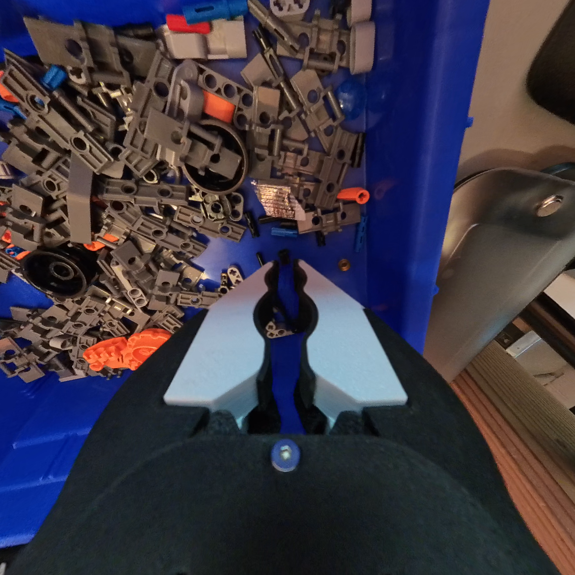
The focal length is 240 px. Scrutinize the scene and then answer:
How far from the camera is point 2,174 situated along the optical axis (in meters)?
0.114

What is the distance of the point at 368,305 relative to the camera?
0.182 metres

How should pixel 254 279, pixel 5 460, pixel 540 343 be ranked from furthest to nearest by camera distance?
pixel 540 343, pixel 5 460, pixel 254 279

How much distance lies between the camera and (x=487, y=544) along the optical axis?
3.9 centimetres

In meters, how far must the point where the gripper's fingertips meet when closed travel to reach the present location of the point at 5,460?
0.225

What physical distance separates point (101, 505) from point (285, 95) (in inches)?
5.62

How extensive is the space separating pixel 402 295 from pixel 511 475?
0.292m

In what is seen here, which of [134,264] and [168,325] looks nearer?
[134,264]

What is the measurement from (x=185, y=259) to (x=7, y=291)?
0.118m

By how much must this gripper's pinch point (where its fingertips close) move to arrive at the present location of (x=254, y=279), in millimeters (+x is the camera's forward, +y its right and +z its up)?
(-40, -16, -12)

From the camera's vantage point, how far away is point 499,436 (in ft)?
0.907

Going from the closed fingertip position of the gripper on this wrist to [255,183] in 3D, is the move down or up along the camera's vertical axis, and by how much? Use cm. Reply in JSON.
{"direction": "up", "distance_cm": 3.9}

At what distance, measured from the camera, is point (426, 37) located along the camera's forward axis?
7.4 centimetres

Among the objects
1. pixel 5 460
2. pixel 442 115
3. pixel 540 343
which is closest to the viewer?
pixel 442 115

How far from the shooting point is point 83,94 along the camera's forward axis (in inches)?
3.82

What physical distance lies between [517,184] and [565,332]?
6.88 inches

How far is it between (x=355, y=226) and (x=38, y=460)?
0.251m

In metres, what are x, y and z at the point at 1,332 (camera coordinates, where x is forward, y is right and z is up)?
(0.163, -0.194, -0.031)

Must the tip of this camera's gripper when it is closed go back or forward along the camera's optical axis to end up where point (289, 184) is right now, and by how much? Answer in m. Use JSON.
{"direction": "back", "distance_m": 0.023}

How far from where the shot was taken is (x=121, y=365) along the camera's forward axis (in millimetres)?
186

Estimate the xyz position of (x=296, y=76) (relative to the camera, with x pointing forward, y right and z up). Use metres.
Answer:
(0.106, 0.004, 0.093)

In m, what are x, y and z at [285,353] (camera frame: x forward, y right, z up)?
(0.183, -0.001, -0.050)

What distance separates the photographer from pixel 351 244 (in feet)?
0.515

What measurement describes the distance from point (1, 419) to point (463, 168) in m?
0.335

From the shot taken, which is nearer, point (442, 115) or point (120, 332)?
point (442, 115)

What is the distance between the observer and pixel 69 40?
3.33 inches

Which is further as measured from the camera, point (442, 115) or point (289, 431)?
point (289, 431)
